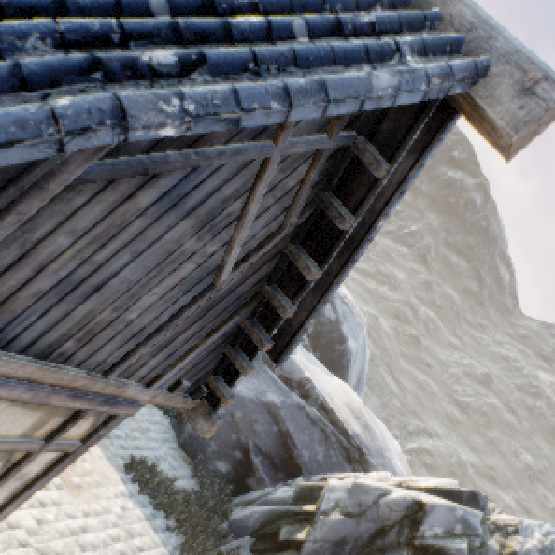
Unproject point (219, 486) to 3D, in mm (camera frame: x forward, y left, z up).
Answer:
(12960, 1241, -4644)

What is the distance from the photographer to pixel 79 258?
3059mm

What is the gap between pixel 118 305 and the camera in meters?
3.56

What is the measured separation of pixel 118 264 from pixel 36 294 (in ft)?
1.38

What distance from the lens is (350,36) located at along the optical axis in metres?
2.82

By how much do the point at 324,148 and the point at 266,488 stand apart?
36.8ft

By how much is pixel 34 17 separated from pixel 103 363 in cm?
225

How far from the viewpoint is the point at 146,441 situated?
1222 centimetres

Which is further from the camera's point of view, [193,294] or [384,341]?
[384,341]

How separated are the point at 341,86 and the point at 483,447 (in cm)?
5909

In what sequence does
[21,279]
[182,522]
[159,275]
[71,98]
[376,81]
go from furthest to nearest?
[182,522] > [159,275] > [21,279] > [376,81] > [71,98]

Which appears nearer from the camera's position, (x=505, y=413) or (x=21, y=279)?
(x=21, y=279)

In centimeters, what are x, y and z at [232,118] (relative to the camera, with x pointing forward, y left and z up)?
(221, 14, 54)

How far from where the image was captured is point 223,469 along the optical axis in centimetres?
1355

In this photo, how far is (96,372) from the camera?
157 inches

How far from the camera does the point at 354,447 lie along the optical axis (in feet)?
48.2

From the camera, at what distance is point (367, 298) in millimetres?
61751

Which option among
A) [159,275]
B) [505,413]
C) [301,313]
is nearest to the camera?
[159,275]

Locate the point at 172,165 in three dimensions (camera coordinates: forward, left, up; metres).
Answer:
(2.90, 0.45, 0.49)

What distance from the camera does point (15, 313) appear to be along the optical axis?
10.1 feet

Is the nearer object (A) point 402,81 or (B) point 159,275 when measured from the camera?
(A) point 402,81

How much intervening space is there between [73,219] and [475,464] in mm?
54088

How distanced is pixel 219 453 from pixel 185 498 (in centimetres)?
203
